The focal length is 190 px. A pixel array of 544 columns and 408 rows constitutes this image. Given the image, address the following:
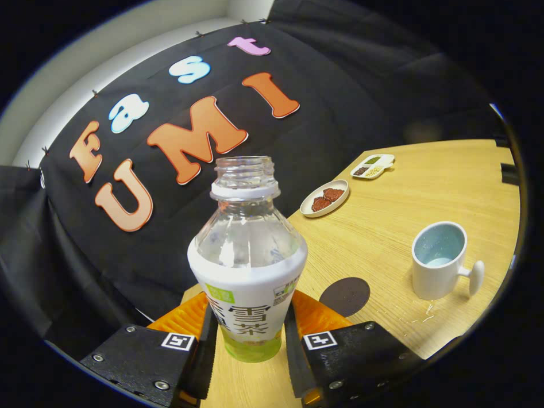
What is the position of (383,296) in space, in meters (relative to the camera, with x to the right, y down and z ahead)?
(0.204, 0.182, 0.251)

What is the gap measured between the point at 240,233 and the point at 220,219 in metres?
0.014

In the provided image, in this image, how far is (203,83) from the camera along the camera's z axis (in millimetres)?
661

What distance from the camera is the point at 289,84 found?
2.500 feet

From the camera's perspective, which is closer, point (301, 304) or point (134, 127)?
point (301, 304)

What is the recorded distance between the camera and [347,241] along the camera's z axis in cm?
43.1

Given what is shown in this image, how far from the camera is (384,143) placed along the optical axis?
0.925 metres

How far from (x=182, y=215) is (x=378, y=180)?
0.756 m

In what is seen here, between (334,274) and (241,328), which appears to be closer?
(241,328)

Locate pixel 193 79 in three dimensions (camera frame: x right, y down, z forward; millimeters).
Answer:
(-346, -688, 645)

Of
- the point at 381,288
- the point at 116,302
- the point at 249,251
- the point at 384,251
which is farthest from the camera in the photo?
the point at 116,302

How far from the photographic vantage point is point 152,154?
2.100 feet

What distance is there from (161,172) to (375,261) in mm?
786

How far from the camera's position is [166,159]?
25.84 inches

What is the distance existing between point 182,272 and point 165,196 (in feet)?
1.301

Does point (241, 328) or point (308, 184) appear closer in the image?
point (241, 328)

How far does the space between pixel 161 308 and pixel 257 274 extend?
103.1 cm

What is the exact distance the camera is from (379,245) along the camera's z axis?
0.361 meters

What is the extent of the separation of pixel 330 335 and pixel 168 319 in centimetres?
9.3

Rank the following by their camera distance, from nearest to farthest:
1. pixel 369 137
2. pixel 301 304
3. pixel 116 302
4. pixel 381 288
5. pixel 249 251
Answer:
pixel 249 251, pixel 301 304, pixel 381 288, pixel 116 302, pixel 369 137

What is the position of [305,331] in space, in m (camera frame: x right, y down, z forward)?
(0.021, 0.080, 0.080)

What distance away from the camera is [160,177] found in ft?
2.157

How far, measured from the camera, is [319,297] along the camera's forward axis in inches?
13.02
